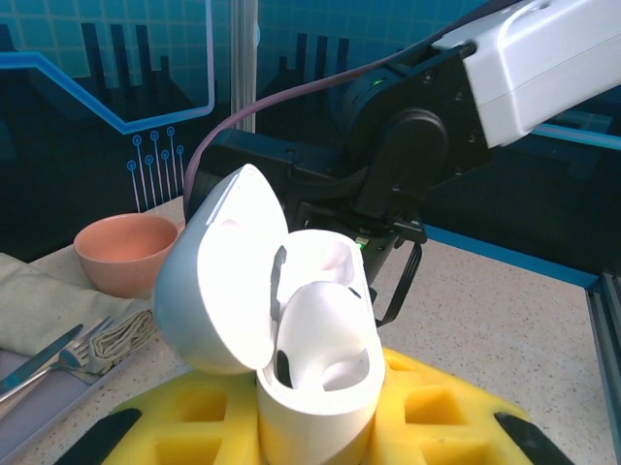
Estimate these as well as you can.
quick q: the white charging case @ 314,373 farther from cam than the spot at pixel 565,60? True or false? False
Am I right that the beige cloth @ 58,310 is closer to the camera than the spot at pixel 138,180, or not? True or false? True
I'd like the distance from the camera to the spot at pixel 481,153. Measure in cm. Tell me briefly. The distance from the camera to the spot at pixel 481,153 is 18.7cm.
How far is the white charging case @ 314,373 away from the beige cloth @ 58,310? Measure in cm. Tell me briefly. Measured in 3D, the distance from the white charging case @ 314,373 to the beige cloth @ 58,310 is 45.4cm.
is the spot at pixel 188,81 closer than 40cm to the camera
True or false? False
